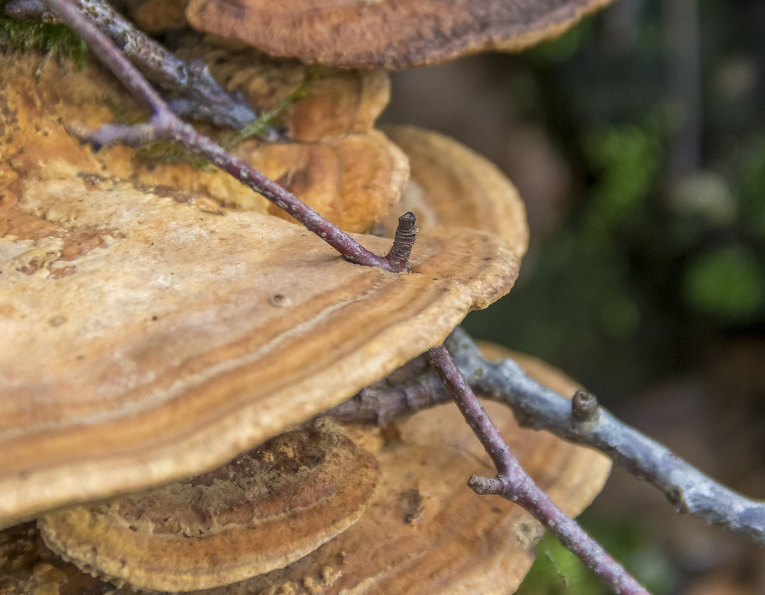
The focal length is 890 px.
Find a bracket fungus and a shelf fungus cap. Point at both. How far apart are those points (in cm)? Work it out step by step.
Bracket fungus: at (224, 515), depth ≈ 14.2 cm
Shelf fungus cap: at (446, 508), depth ≈ 16.7 cm
Difference in the image plane ≈ 3.7 cm
Depth difference = 16.7 - 14.2 = 2.5 cm
Total distance = √(difference in the image plane² + depth difference²) = √(3.7² + 2.5²) = 4.5 cm
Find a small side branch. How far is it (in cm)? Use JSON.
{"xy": [402, 243], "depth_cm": 13.5}
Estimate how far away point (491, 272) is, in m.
0.139
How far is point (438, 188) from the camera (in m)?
0.213
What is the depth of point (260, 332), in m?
0.123
